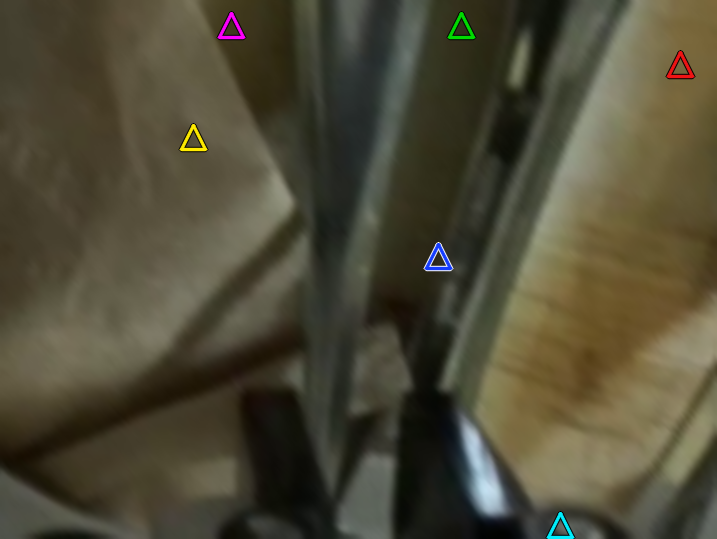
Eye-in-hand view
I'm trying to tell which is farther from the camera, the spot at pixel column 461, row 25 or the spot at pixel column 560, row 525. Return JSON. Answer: {"result": "spot at pixel column 461, row 25"}
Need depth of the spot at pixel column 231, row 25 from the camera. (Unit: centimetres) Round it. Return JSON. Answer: {"result_cm": 16}
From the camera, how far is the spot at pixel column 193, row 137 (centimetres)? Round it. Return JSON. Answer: {"result_cm": 16}
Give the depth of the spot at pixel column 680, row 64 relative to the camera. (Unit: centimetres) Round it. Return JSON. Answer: {"result_cm": 17}
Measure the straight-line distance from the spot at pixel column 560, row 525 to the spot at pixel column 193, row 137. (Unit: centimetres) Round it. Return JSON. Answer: {"result_cm": 6}
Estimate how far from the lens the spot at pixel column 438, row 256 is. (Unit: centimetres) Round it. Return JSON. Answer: {"result_cm": 18}
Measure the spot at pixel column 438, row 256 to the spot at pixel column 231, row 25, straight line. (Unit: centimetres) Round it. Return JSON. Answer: {"result_cm": 4}
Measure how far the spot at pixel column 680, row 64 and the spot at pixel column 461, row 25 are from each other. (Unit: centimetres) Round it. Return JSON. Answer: {"result_cm": 3}
